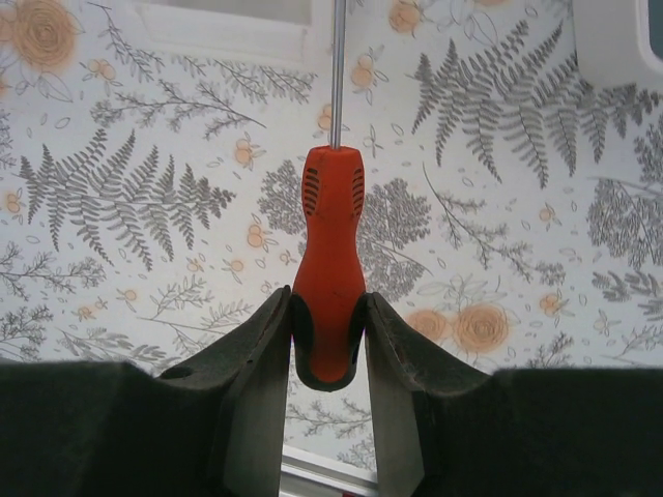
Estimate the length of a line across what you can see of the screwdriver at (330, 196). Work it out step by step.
Actual size ≈ 1.9 cm
Opposite edges: (301, 196), (364, 196)
Size in pixels = 364 - 301 = 63 px
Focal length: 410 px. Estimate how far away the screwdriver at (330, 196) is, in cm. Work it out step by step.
Depth = focal length × actual size / size in pixels = 410 × 1.9 / 63 = 12.4 cm
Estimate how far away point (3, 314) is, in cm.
32.3
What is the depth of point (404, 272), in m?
0.295
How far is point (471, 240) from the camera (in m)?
0.286
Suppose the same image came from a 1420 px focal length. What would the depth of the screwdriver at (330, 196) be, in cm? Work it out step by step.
Depth = focal length × actual size / size in pixels = 1420 × 1.9 / 63 = 42.8 cm
